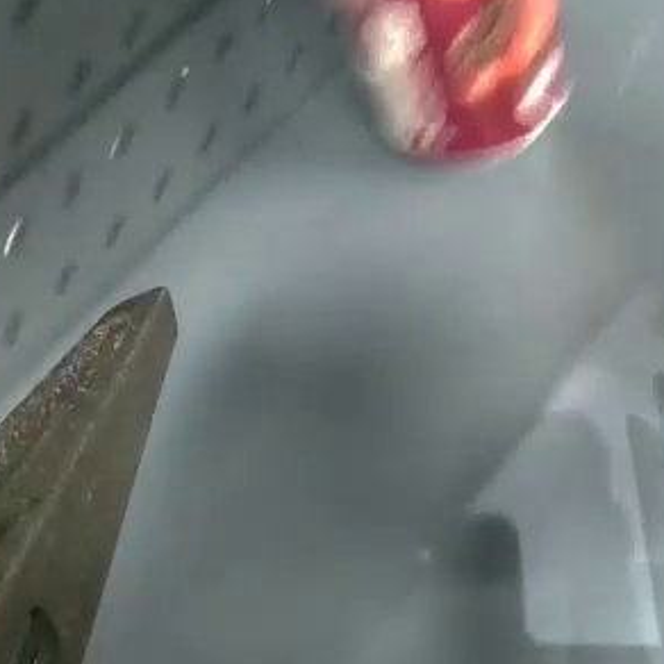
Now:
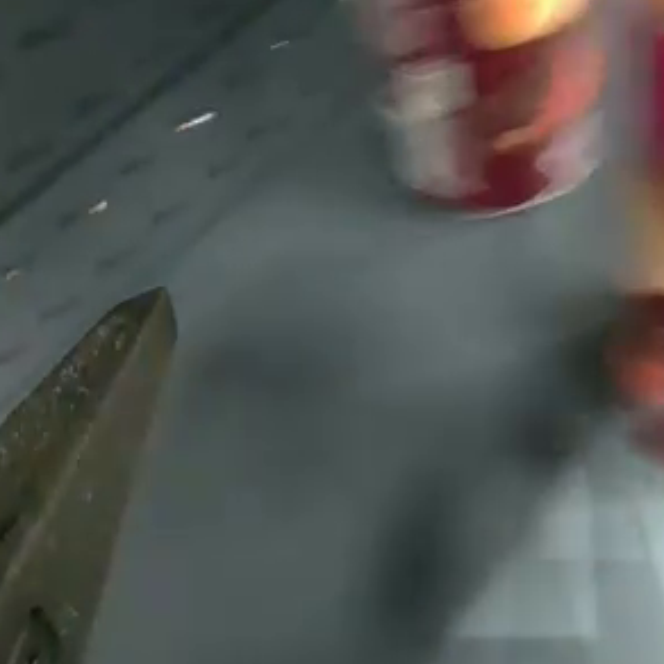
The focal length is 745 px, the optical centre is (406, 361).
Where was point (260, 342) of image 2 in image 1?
[253, 303]
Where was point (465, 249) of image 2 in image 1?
[450, 201]
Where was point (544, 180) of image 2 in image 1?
[525, 127]
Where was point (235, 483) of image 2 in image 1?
[229, 437]
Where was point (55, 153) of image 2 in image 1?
[45, 128]
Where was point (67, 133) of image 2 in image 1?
[55, 108]
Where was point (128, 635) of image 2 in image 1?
[130, 585]
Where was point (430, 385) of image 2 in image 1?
[416, 334]
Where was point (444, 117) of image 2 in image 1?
[415, 66]
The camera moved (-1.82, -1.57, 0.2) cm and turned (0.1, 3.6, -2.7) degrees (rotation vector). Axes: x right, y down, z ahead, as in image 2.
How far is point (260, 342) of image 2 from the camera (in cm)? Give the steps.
In image 1: (253, 303)
Lens distortion: small
With the camera's turn undone = (253, 303) rotated by (-0.1, -3.6, 2.7) degrees = (206, 295)
Parallax in x = 206 - 260 = -54 px
Pixels from centre = 206 - 406 = -200 px
Depth = (focal length · move right - pixels from centre · move ahead) / parallax = (745 · (-1.82) - (-200) · 0.2) / (-54) = (-1355.9 - (-40)) / (-54) = -1315.9 / (-54) = 24.4 cm
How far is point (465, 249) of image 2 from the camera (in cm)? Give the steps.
In image 1: (450, 201)
Lens distortion: small
With the camera's turn undone = (450, 201) rotated by (-0.1, -3.6, 2.7) degrees = (411, 204)
Parallax in x = 411 - 465 = -54 px
Pixels from centre = 411 - 406 = 5 px
Depth = (focal length · move right - pixels from centre · move ahead) / parallax = (745 · (-1.82) - 5 · 0.2) / (-54) = (-1355.9 - 1) / (-54) = -1356.9 / (-54) = 25.1 cm
